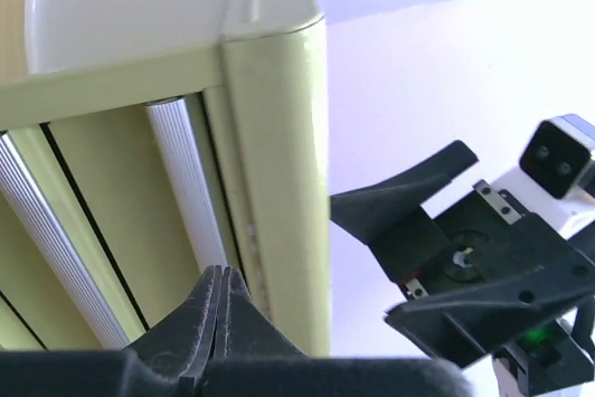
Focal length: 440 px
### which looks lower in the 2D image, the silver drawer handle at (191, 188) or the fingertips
the fingertips

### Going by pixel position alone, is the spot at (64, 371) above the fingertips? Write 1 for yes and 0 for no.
0

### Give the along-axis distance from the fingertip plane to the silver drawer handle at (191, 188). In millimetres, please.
~38 millimetres

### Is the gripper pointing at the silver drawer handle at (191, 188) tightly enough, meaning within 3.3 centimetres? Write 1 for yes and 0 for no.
1

